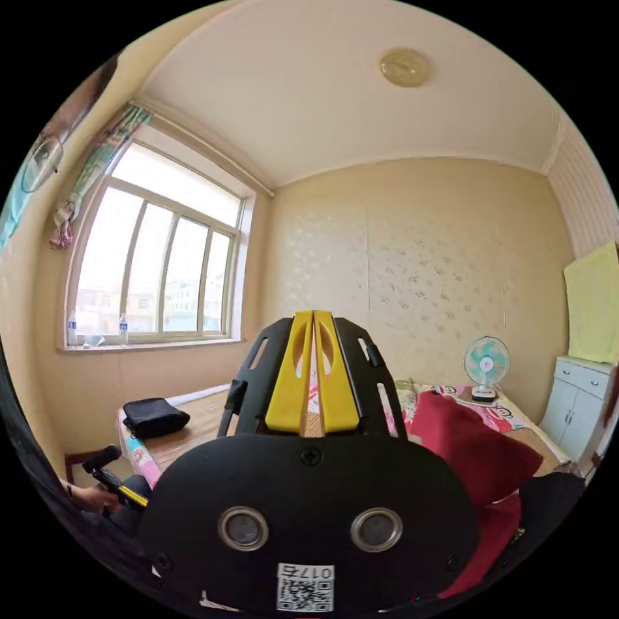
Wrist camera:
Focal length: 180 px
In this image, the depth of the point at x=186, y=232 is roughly 196.5 cm.
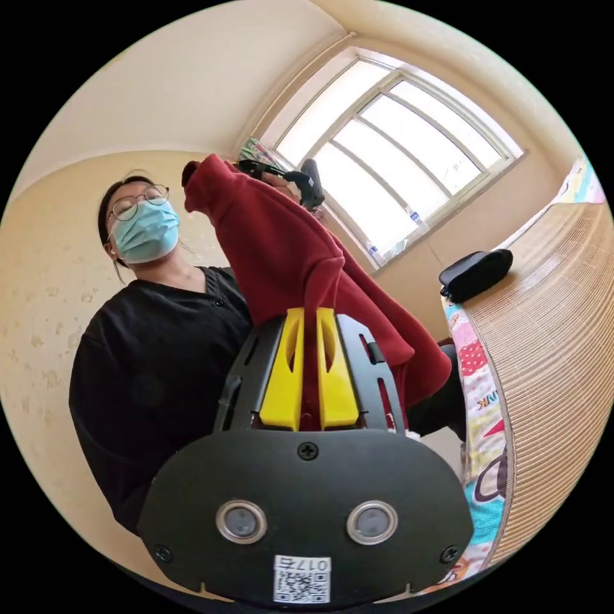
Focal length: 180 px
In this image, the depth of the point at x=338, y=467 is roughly 4.0 cm.
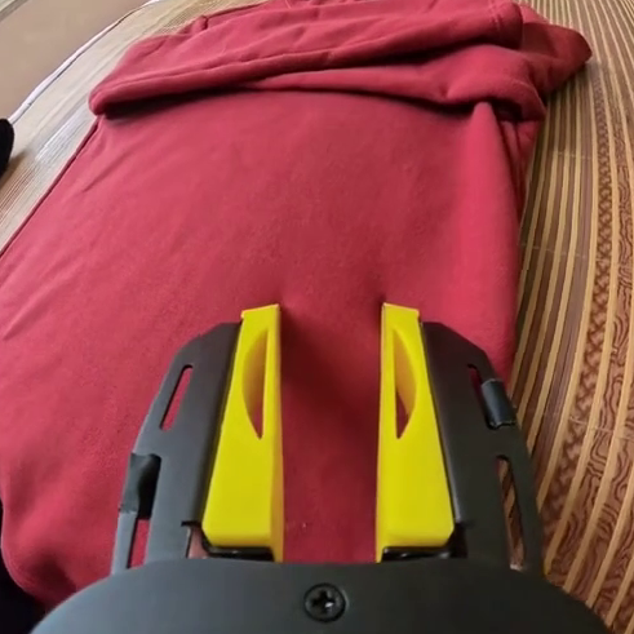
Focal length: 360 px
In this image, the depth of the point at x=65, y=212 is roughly 32.2 cm.
